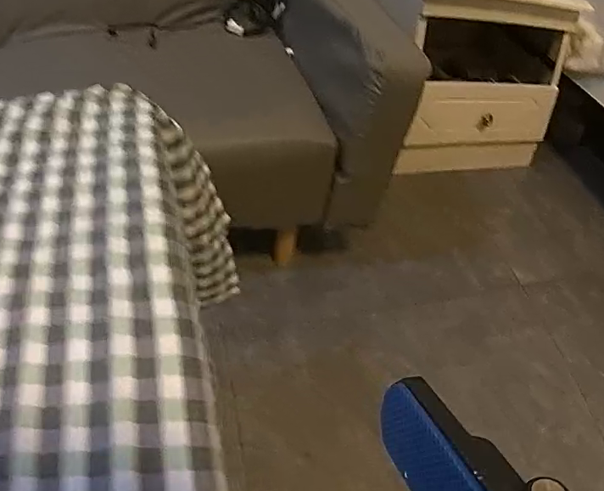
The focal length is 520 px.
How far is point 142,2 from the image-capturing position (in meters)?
0.937

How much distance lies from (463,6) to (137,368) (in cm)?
96.3

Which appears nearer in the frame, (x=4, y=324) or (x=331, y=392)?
(x=4, y=324)

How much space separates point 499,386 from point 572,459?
0.614 feet

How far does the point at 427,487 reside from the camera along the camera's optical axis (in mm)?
92

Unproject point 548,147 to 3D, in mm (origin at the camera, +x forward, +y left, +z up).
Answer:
(1406, -742, 269)

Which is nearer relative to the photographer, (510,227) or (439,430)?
(439,430)

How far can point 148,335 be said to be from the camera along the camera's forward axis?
210mm

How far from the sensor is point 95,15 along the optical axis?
3.027ft

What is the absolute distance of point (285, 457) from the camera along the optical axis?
68.9cm

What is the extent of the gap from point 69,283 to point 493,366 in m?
0.787

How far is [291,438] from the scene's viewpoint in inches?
27.96

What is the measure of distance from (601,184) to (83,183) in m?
1.439

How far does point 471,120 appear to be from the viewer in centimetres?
114.0

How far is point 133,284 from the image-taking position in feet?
0.753

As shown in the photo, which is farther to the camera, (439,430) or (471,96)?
(471,96)

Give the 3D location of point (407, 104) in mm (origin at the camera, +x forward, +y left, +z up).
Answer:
(695, -151, 188)
